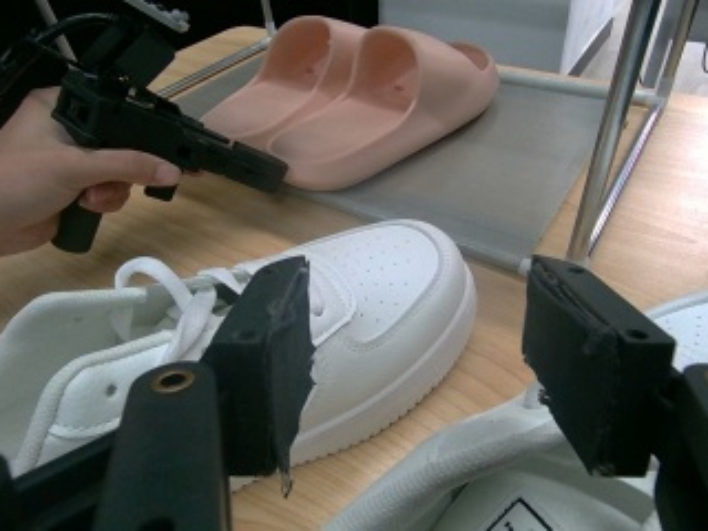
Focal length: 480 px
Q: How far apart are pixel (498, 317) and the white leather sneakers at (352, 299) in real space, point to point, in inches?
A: ~4.1 inches
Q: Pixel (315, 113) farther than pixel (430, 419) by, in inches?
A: Roughly 7.0 inches farther from the camera.
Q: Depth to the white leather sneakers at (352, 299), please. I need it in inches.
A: 8.2 inches, roughly.
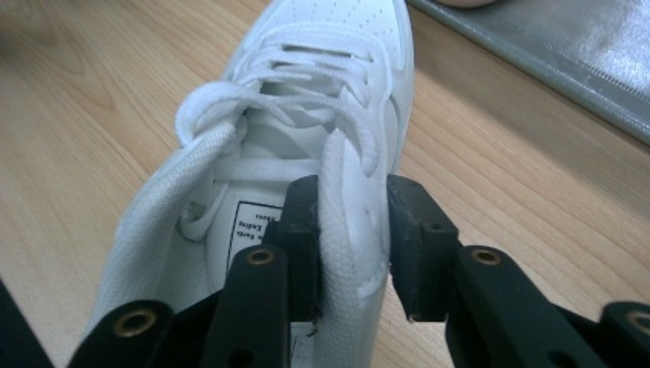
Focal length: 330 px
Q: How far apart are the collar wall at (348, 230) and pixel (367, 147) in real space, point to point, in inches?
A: ~1.0 inches
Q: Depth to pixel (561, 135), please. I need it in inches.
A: 7.8 inches, roughly.
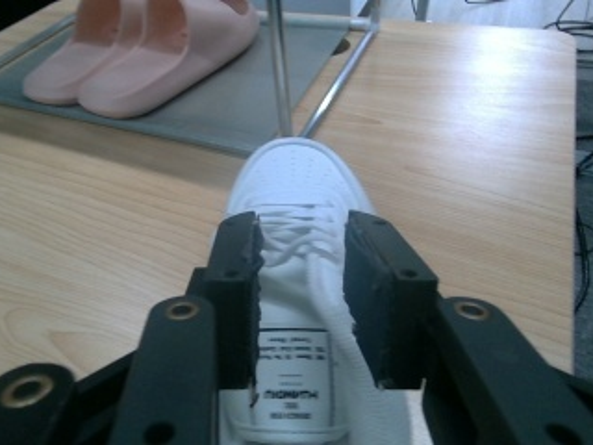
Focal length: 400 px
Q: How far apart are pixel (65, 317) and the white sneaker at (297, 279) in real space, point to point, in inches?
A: ~7.2 inches
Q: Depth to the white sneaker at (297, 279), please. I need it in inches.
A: 6.9 inches, roughly.
